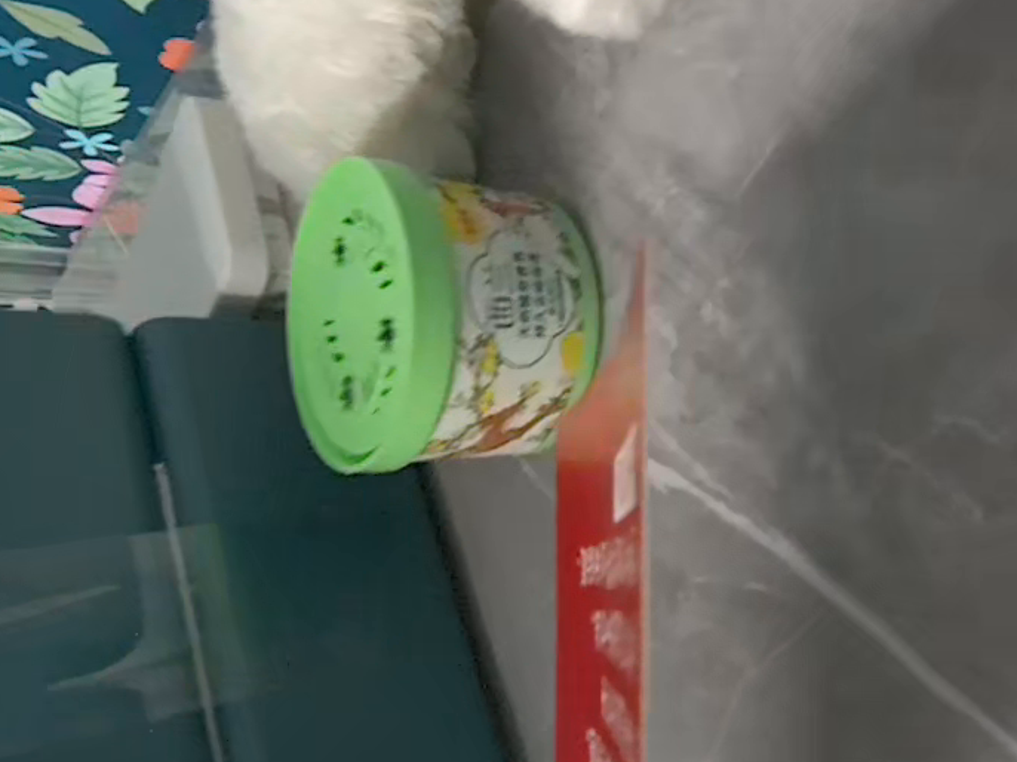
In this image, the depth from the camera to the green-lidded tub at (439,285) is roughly 21.1 cm.
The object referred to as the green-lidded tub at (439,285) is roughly 8.1 cm long.
